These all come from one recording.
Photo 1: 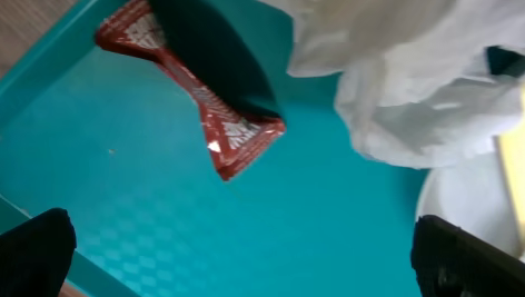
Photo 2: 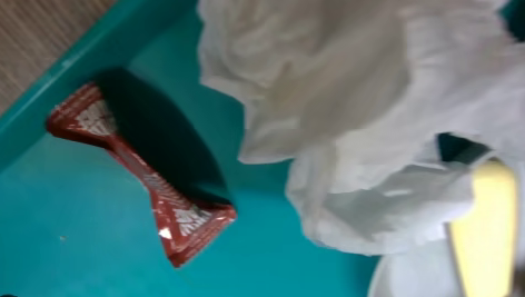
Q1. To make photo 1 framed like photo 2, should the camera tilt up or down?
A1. up

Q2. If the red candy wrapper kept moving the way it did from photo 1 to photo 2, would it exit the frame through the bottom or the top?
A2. the bottom

